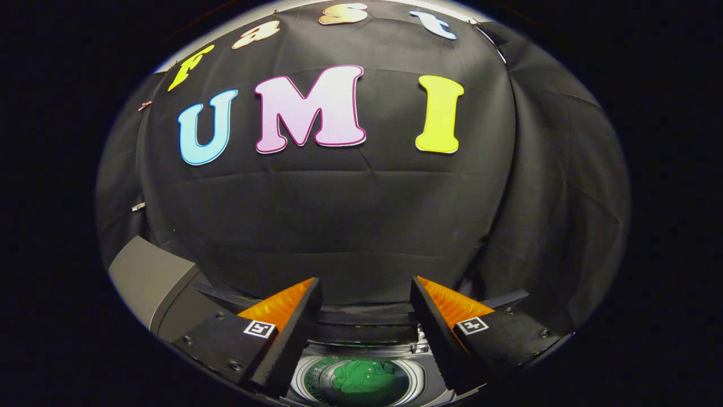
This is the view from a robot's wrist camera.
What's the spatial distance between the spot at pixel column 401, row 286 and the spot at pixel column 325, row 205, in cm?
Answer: About 57.9 centimeters
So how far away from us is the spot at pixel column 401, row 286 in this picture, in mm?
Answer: About 821 millimeters
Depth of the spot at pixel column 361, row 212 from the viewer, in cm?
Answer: About 62.6 centimeters
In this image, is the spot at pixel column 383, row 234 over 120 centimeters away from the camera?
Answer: Nope
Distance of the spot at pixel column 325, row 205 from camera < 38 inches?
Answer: Yep
